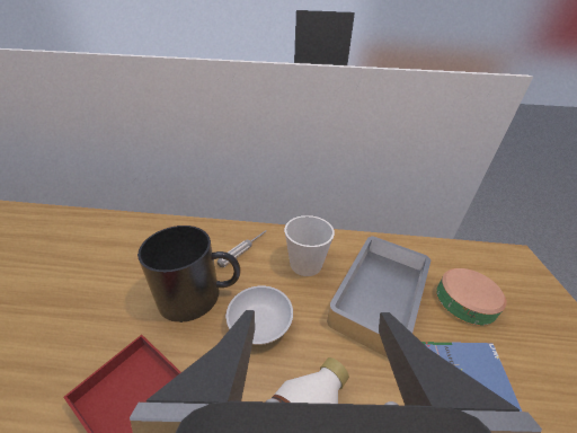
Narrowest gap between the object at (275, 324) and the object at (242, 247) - 7.8 centimetres
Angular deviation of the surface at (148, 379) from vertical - 90°
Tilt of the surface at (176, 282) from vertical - 0°
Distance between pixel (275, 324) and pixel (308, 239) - 16.0 centimetres
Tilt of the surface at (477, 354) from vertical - 76°
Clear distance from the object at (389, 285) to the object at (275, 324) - 4.9 centimetres
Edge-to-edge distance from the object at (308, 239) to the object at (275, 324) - 5.8 centimetres
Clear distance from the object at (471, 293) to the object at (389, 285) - 2.2 centimetres
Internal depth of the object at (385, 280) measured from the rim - 3.0 centimetres
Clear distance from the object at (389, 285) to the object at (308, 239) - 4.3 centimetres
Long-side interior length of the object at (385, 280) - 16.9 centimetres
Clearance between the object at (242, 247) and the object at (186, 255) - 2.2 centimetres
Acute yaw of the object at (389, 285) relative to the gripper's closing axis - 61°
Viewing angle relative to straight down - 54°
